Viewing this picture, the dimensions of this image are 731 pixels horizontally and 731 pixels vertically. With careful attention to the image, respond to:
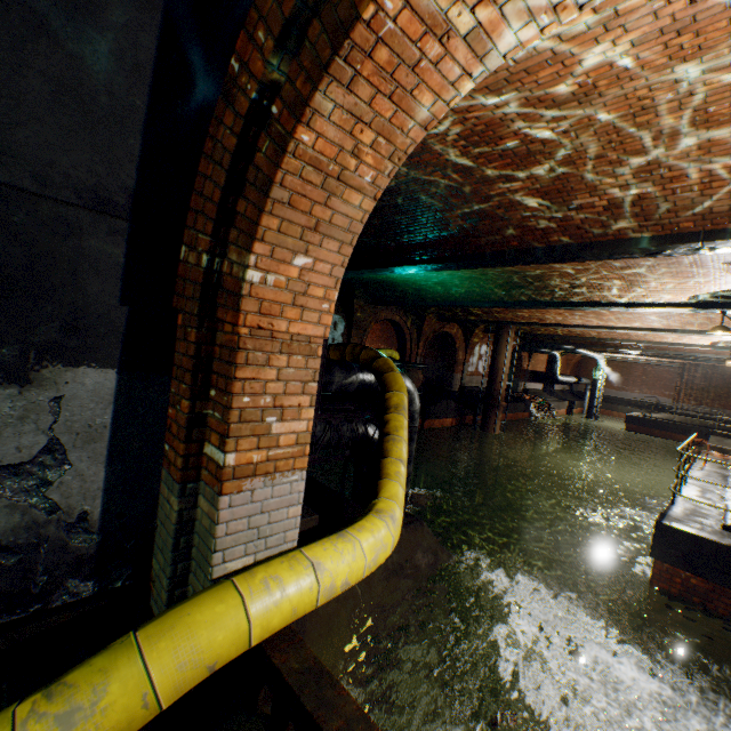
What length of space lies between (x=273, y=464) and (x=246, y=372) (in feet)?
2.28

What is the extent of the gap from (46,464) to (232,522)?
118 cm

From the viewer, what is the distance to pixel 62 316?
218cm

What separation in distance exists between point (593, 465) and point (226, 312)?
120ft

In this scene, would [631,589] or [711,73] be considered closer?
[711,73]

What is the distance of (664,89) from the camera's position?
2.88 metres

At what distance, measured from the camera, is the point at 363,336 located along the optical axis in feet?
56.8

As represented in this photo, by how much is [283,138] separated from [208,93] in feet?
2.14

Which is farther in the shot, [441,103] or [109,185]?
[109,185]

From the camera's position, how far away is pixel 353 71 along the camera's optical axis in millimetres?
1744

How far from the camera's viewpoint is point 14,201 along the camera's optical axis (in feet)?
6.32

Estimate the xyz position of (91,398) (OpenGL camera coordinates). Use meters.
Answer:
(-1.76, -0.21, -2.35)

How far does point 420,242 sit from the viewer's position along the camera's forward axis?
7.02m

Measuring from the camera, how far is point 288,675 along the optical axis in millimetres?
2082

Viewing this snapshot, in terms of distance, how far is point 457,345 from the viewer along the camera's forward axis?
23172 mm

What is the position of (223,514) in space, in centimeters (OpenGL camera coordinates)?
(-91, -96, -235)

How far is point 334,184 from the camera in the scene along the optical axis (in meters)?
2.19

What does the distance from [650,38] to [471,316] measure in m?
15.4

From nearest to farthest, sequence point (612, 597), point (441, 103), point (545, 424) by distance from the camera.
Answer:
point (441, 103) → point (612, 597) → point (545, 424)

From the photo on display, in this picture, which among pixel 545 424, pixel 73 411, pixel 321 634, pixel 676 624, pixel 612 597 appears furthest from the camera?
pixel 545 424

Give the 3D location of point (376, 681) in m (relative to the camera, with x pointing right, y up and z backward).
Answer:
(0.08, -2.41, -2.79)

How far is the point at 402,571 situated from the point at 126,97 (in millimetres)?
4554

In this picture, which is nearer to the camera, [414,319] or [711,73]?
[711,73]
